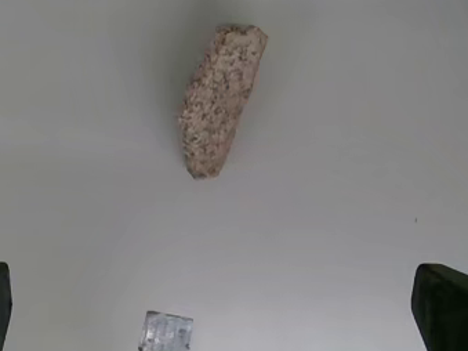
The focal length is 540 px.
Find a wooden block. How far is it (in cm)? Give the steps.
Pixel: (221, 84)
Endpoints: (189, 171), (243, 26)
Size in the image = √((243 − 189)² + (171 − 26)²) = 155 px
True size ≈ 6.6 cm
Depth = focal length × true size ÷ size in the image = 540 × 6.6 ÷ 155 = 23.0 cm
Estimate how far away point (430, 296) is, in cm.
10.0
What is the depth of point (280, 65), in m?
0.251
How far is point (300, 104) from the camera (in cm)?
25.5
